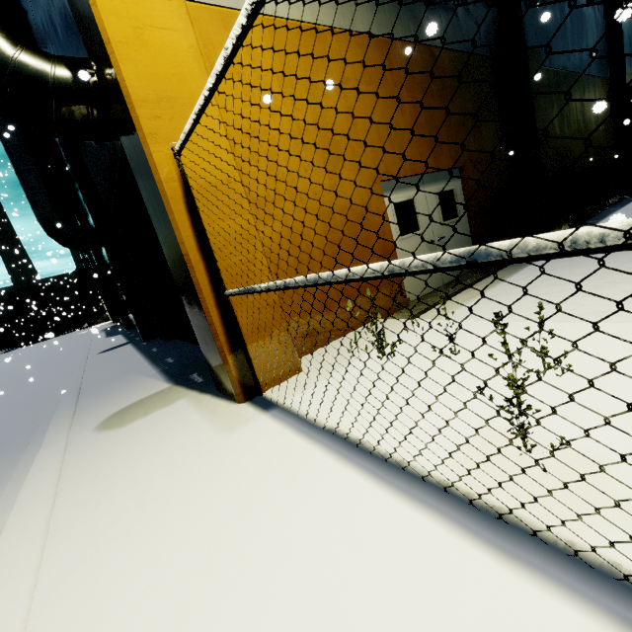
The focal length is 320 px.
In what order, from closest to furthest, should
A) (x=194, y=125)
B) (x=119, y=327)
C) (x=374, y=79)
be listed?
1. (x=194, y=125)
2. (x=374, y=79)
3. (x=119, y=327)

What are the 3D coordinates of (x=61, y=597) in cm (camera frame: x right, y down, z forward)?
(-156, 173, 194)

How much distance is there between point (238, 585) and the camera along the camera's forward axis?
170 centimetres

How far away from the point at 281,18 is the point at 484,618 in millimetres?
6782

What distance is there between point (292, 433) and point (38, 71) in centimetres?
517

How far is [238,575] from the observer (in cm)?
175

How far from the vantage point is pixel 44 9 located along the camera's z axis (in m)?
7.35

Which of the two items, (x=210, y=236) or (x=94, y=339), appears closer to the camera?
(x=210, y=236)

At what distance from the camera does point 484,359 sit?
328 cm

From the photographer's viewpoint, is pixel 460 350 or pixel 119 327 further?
pixel 119 327

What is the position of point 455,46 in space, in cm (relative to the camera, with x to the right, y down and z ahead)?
(322, -621, 729)

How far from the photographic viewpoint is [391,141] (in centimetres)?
612

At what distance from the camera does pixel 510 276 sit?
673 centimetres

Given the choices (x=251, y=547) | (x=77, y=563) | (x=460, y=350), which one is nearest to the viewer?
(x=251, y=547)

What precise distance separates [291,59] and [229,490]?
5.81m

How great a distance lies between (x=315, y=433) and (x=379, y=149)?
5.33m

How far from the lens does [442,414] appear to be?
8.55 ft

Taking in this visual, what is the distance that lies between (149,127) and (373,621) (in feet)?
14.2

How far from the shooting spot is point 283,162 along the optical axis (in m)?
4.79

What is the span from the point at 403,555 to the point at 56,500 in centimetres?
331

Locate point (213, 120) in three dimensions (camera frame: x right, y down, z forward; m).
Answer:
(-1.20, -2.28, 3.70)

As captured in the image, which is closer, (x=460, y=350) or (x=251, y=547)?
(x=251, y=547)

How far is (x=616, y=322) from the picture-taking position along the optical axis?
3553mm
